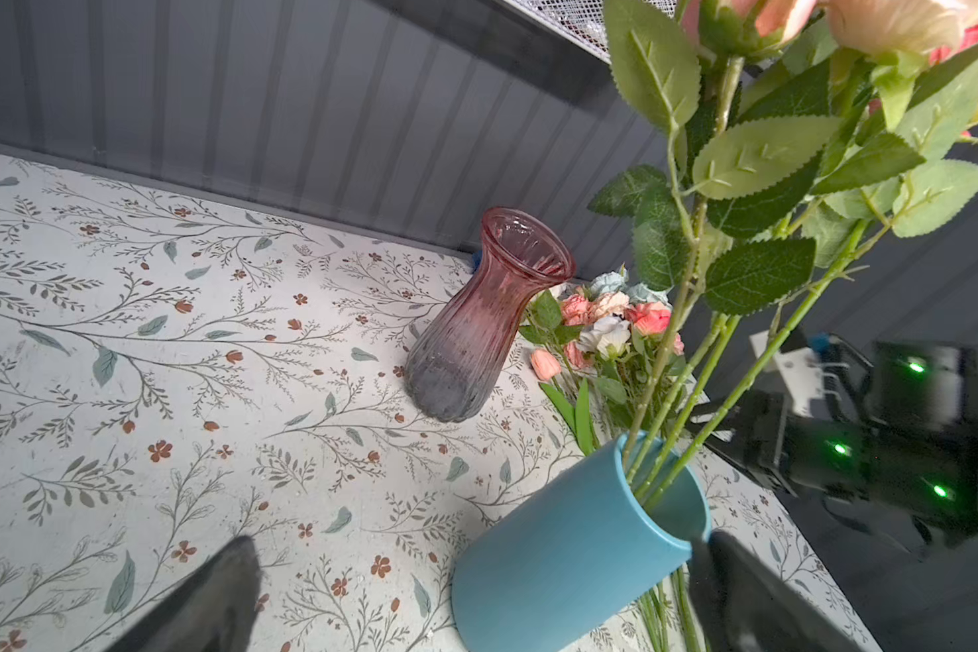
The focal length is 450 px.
Prompt: Comparing closeness to the camera, which of these claims is a mistake: the pink rose at (546, 365) is nearer or the blue vase is nearer? Return JSON.
Response: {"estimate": "the pink rose is nearer"}

Prompt: Rejecting the object shown lower in the frame, which of the pink rose at (546, 365) or the blue vase would be chosen? Return JSON.
Response: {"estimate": "the pink rose"}

